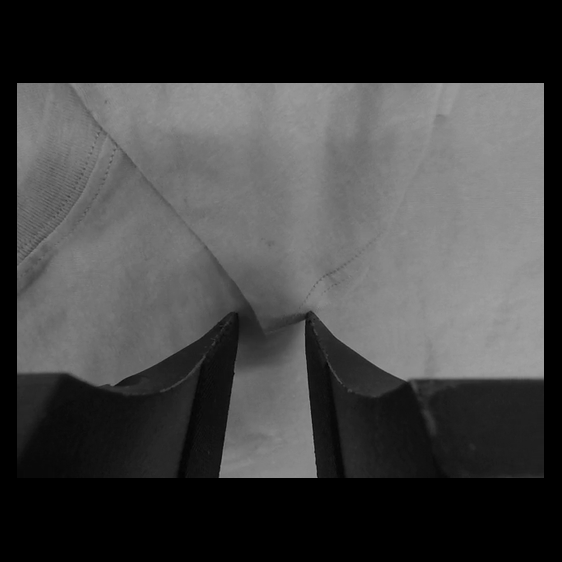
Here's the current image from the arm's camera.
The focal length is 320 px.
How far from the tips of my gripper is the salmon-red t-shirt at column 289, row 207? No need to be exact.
59 mm
